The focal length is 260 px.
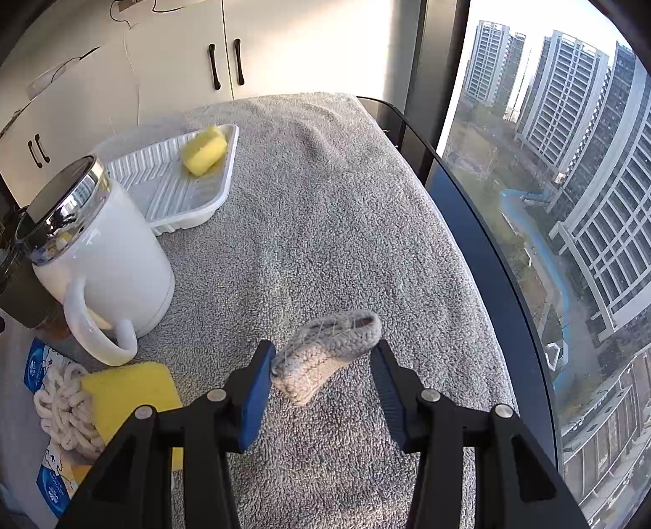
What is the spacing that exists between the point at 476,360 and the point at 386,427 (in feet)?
0.262

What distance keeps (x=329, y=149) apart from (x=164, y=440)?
1.038 feet

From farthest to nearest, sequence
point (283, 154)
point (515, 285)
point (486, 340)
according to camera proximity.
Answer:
point (283, 154) → point (515, 285) → point (486, 340)

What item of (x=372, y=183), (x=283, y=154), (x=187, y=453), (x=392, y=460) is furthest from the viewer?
(x=283, y=154)

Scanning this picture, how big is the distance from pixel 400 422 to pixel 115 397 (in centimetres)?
14.3

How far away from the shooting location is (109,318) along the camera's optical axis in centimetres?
12.0

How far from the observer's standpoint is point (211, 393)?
73mm

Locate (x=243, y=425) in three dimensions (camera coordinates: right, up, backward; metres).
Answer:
(-0.025, -0.049, -0.065)

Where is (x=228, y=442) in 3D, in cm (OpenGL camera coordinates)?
(-2.9, -5.2, -5.9)

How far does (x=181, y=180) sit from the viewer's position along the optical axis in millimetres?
266

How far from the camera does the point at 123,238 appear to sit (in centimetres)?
11.6

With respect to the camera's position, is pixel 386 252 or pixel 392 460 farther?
pixel 386 252

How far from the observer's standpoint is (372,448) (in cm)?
11.9

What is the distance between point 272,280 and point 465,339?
147mm

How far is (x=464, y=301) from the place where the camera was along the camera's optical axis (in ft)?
0.580

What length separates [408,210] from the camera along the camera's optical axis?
238mm

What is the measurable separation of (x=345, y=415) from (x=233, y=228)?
17.5cm

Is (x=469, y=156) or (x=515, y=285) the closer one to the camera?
(x=515, y=285)

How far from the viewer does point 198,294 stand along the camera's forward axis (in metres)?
0.177

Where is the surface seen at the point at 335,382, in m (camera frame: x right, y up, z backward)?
(0.006, -0.071, -0.143)

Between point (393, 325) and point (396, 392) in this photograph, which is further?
point (393, 325)

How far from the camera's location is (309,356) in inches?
4.09

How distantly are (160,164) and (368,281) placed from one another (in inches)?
13.11
